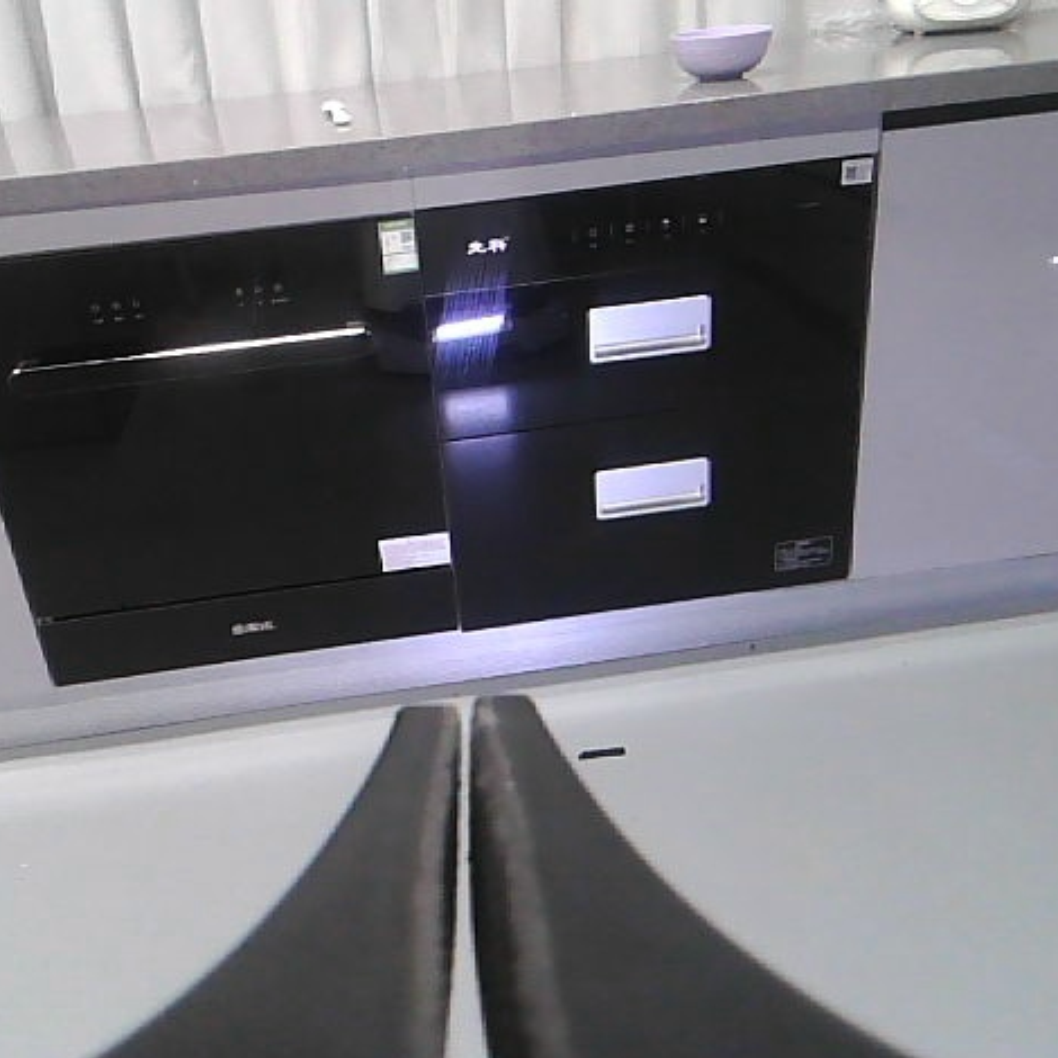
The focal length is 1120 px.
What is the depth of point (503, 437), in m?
1.517
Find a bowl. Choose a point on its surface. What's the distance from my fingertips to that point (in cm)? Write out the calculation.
Where the fingertips would meet: pixel (456, 773), depth ≈ 12.0 cm
Bowl: pixel (714, 50), depth ≈ 143.9 cm
Forward = object depth - fingertip depth = 143.9 - 12.0 = 131.9 cm
Right of the fingertips ≈ 33.3 cm
Down from the fingertips ≈ -59.8 cm
Straight-line distance = √(forward² + right² + down²) = √(131.9² + 33.3² + (-59.8)²) = 148.6 cm
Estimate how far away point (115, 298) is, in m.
1.377
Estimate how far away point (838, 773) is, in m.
1.521
